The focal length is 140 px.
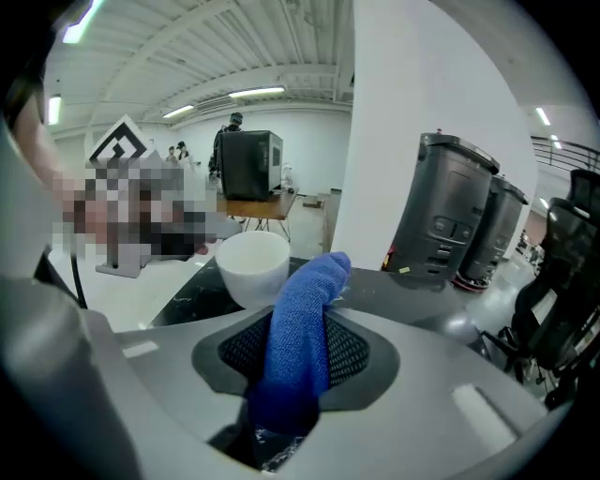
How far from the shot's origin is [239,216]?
829mm

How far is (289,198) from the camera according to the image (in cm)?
114.7

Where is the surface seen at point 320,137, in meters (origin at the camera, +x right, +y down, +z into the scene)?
(0.557, -2.696, 3.334)

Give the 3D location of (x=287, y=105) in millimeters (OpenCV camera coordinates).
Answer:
(-303, -3301, 2775)

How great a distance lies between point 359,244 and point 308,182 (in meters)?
3.75

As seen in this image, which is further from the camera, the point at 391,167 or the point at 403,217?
the point at 403,217

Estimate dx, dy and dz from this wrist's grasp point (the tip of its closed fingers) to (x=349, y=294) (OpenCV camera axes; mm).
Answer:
(83, 36, 96)

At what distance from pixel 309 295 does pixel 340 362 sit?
0.04 metres

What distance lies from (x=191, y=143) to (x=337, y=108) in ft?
15.09

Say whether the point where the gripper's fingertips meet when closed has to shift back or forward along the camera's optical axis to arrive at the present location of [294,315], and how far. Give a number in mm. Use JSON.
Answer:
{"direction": "back", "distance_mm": 29}

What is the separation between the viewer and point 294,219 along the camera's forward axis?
106.25 inches

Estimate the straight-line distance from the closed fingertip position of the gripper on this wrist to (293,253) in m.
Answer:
1.71

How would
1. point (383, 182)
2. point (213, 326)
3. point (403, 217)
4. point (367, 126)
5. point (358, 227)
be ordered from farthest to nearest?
point (403, 217) → point (358, 227) → point (383, 182) → point (367, 126) → point (213, 326)

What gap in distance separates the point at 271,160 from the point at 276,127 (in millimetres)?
3454

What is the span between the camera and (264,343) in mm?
77

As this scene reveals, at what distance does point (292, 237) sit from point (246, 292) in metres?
2.02

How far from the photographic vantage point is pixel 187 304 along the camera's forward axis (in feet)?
0.51

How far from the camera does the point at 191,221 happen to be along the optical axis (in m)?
0.12

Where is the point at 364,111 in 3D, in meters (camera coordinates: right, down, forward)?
(0.226, -0.442, 0.371)

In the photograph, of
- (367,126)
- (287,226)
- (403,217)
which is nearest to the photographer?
(367,126)

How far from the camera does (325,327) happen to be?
0.265 feet

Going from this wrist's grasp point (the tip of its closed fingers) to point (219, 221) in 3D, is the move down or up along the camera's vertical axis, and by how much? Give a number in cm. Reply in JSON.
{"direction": "up", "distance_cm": 7.1}

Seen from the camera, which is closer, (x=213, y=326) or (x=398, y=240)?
(x=213, y=326)

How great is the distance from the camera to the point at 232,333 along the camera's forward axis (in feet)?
0.19

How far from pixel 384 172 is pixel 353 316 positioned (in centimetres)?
55.4

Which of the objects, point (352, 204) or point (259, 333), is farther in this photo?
point (352, 204)

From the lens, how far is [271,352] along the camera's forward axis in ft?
0.23
